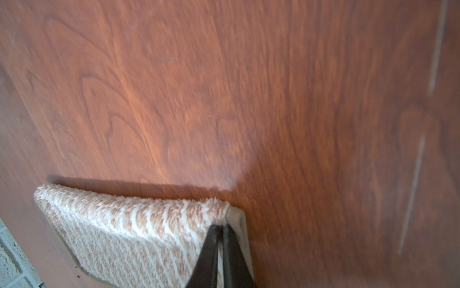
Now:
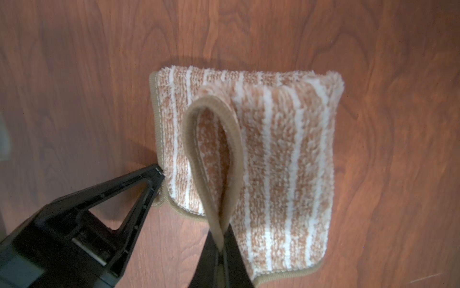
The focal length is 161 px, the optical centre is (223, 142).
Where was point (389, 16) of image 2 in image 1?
[132, 89]
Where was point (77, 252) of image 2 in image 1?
out of view
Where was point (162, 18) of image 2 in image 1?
[34, 135]
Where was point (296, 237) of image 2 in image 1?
out of view
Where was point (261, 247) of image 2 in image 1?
out of view
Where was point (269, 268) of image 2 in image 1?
out of view
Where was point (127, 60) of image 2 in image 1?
[38, 166]
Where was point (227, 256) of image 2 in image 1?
on the gripper
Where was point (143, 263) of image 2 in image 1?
out of view
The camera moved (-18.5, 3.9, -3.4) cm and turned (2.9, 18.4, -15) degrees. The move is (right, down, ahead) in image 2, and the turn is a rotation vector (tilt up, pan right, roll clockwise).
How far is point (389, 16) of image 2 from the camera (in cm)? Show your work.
Same point in image 1: (132, 89)
Lens distortion: small, but non-square pixels can throw off triangulation
Depth by eye ~ 10.9 cm
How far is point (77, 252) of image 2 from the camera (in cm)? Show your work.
Same point in image 1: out of view, so can't triangulate
Depth by eye ~ 10.4 cm
